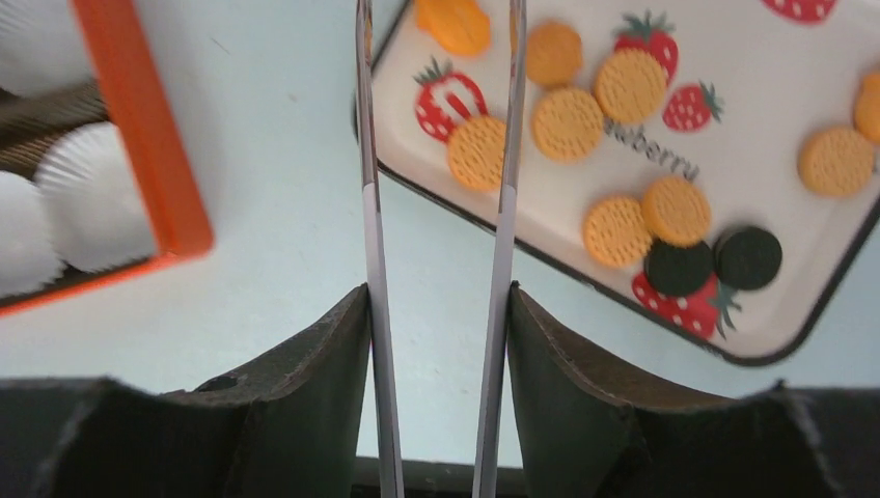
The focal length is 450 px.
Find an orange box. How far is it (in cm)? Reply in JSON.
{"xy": [138, 109], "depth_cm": 25.4}
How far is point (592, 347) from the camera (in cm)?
9.7
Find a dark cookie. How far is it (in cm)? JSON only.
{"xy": [677, 265], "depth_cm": 30.3}
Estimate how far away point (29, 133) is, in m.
0.272
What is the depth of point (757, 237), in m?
0.305
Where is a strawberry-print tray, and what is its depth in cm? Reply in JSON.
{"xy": [765, 59], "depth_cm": 30.6}
